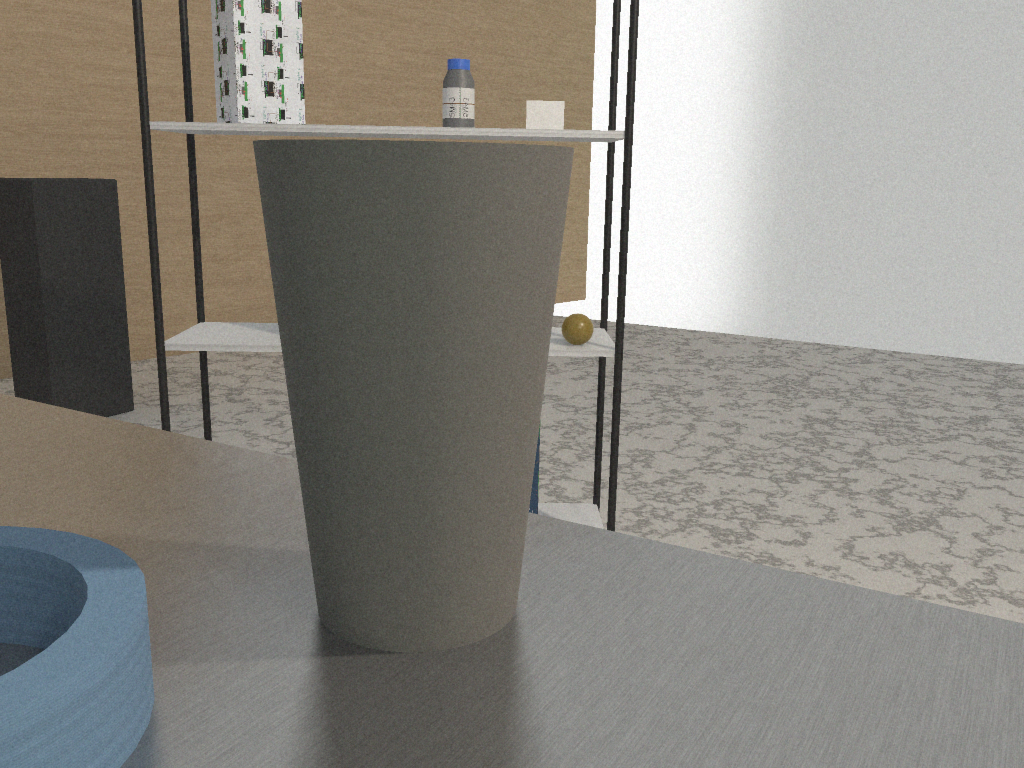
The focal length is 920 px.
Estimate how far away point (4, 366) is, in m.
3.44
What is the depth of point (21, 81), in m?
3.32
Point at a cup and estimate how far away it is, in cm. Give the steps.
Pixel: (414, 370)
Edges: (406, 651), (413, 141)
Size in pixels = √((413 - 406)² + (651 - 141)²) = 510 px
Actual size ≈ 11.2 cm
Distance from the camera = focal length · actual size / size in pixels = 920 · 11.2 / 510 = 20.2 cm
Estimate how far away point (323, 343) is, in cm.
19.2
